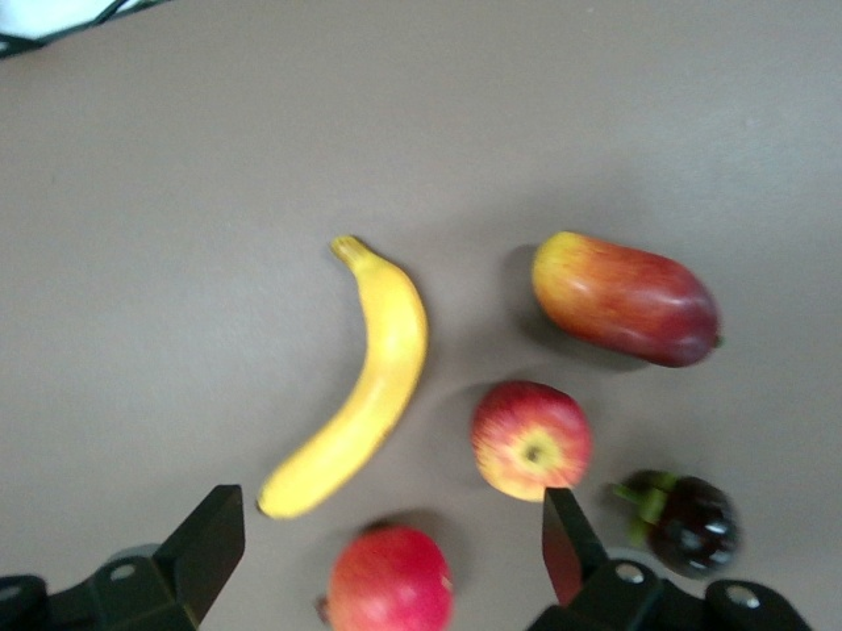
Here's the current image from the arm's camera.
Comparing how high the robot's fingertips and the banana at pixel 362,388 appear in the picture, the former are lower.
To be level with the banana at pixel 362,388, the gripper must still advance 15.6 cm.
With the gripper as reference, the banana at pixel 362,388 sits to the left.
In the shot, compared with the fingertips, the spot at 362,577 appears lower.
